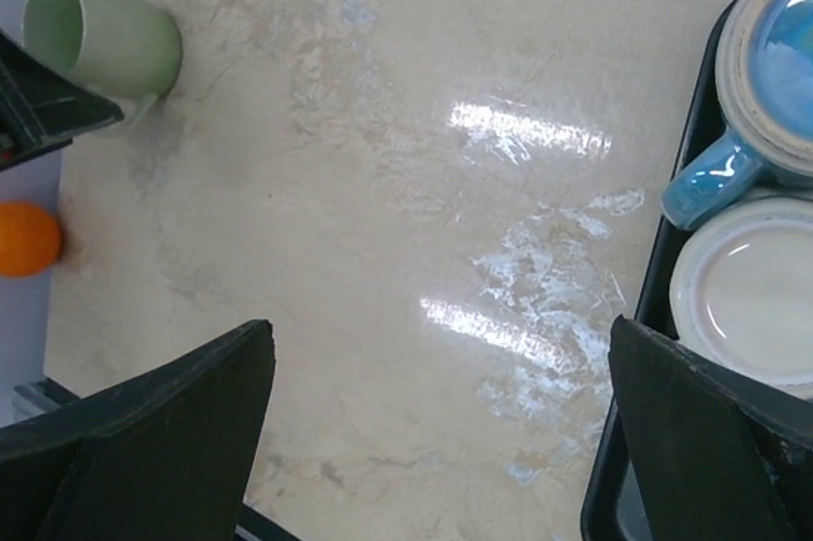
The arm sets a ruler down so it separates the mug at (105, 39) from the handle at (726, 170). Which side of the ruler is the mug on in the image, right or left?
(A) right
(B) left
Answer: (B)
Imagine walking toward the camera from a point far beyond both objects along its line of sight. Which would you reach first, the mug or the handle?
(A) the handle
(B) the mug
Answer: (B)
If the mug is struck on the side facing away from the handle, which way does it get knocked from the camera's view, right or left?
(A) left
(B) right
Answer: (B)
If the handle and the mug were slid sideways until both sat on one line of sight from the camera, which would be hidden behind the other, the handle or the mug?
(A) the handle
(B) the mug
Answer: (B)
